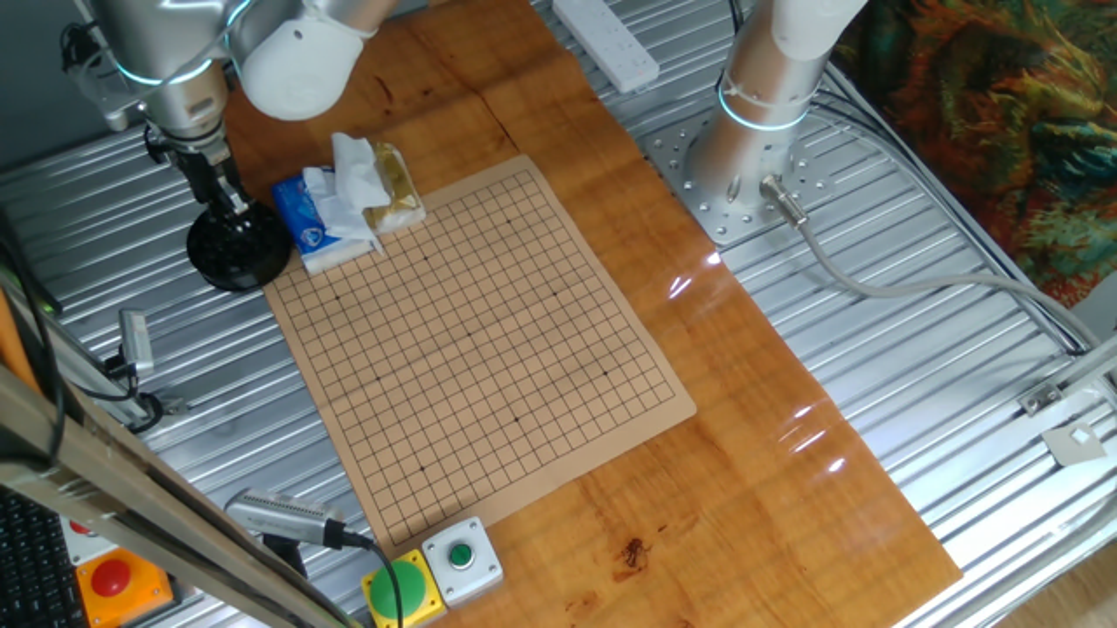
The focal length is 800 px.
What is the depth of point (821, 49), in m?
0.964
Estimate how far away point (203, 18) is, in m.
0.770
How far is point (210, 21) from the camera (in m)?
0.773
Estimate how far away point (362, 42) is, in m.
0.761
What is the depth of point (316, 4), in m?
0.717
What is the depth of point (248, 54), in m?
0.746
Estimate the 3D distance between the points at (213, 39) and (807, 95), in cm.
70.5
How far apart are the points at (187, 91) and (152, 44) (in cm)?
7.1
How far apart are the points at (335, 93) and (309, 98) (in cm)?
2.6
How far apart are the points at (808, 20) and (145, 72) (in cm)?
71.2
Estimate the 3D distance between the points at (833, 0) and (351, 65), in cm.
52.7
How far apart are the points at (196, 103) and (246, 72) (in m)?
0.157
